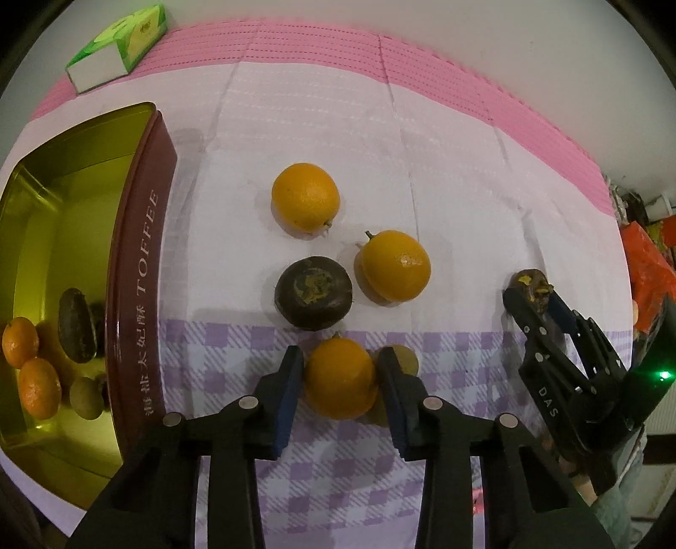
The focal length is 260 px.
**What distance is the dark round fruit at (313,292) from the camera at?
A: 12.3 cm
B: 19.4 cm
C: 4.9 cm
D: 7.7 cm**
A

**Give me the depth of the toffee tin at (139,279).
A: 16.5 cm
B: 10.1 cm**
B

**So how far away from us is the orange at (339,381) in this picture?
A: 23.0 cm
B: 10.7 cm**
B

**The point at (536,239): less than 40 cm from camera?
A: Yes
B: No**
A

**which one is more distant the point at (329,179) or the point at (455,105)
A: the point at (329,179)
B: the point at (455,105)**
B

**Distance, the orange at (339,381) to the dark round fruit at (313,292)?
A: 2.4 cm
B: 13.4 cm
C: 4.3 cm
D: 7.6 cm**
C

